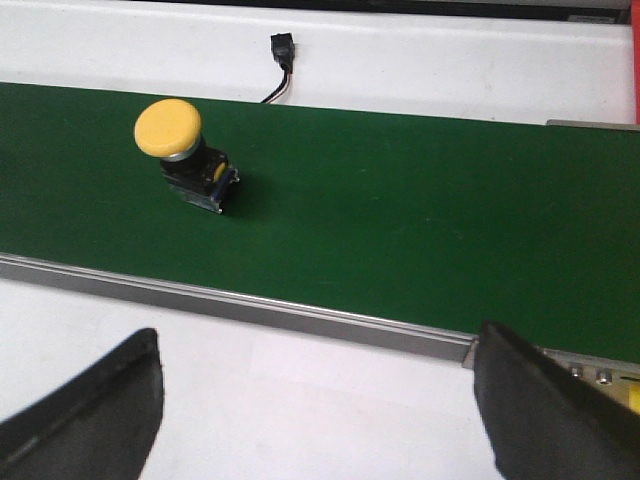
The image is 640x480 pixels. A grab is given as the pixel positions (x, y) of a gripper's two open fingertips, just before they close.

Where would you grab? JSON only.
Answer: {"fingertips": [[128, 193], [241, 117]]}

